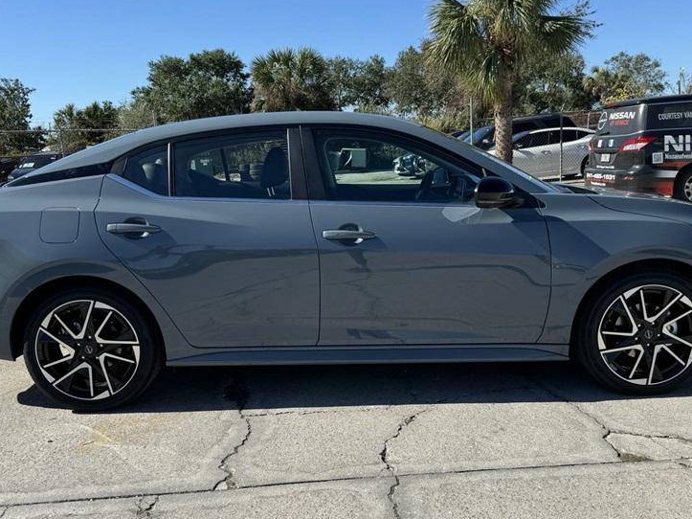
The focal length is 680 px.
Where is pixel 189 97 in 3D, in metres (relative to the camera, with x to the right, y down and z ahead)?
(-9.94, -10.35, 43.82)

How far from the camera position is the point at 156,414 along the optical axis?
150 inches

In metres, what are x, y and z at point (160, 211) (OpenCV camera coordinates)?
(-0.99, -0.26, 3.67)

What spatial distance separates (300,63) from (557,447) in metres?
30.2

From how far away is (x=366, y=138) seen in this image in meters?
3.78

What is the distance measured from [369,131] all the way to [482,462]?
1.84 m

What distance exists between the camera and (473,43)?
49.3ft

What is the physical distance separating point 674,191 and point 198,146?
9817 mm

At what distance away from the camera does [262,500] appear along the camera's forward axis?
2877 millimetres

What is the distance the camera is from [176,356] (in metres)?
3.76

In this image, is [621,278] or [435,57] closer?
[621,278]

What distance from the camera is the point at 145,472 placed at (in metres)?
3.16

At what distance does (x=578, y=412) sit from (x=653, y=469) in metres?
0.65

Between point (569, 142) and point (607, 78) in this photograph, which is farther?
point (607, 78)

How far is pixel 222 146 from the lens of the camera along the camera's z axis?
3822 mm

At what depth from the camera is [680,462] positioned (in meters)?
3.07

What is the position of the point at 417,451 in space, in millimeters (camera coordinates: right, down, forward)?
(344, 918, 3247)

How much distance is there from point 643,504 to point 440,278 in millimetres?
1441

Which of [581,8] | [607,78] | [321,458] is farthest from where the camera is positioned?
[607,78]

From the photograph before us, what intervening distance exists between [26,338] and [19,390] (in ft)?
2.36

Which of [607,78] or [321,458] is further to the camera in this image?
[607,78]

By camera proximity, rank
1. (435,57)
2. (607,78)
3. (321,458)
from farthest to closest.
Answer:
1. (607,78)
2. (435,57)
3. (321,458)

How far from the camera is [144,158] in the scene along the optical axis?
3814 mm
